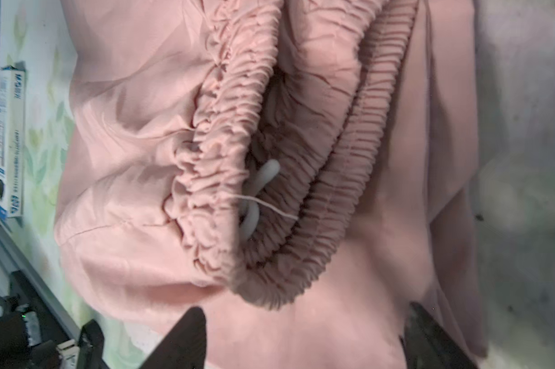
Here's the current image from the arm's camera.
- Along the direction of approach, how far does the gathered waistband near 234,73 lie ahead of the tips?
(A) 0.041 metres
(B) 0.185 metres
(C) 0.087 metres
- A
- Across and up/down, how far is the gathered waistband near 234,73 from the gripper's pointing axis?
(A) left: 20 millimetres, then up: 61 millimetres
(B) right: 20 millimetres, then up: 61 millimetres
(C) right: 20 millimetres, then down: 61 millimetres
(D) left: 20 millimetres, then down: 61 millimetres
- A
